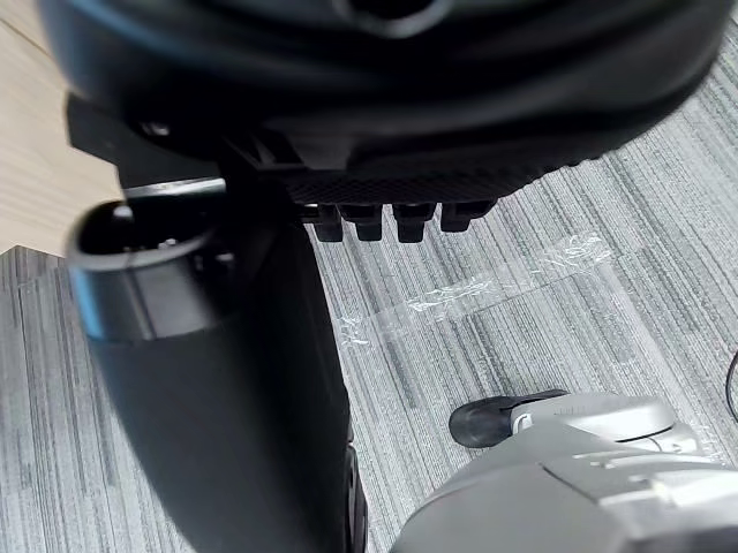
Tell me if point column 75, row 416 is nearer to the camera than 140cm. Answer yes or no.
=> yes
Work out whether point column 153, row 507 or point column 575, row 273 is the more distant one.
=> point column 153, row 507
Estimate the camera's range to point column 110, row 309. [cm] Number only.
=> 4.2
What's farther from the viewpoint: point column 677, row 230 or point column 307, row 177?
=> point column 677, row 230
At what distance from the camera does point column 74, row 160 appear? [cm] Number only.
=> 45.8
What is the distance between point column 75, row 416 and point column 575, row 273, measured point to point? [cm] Number only.
=> 103.4
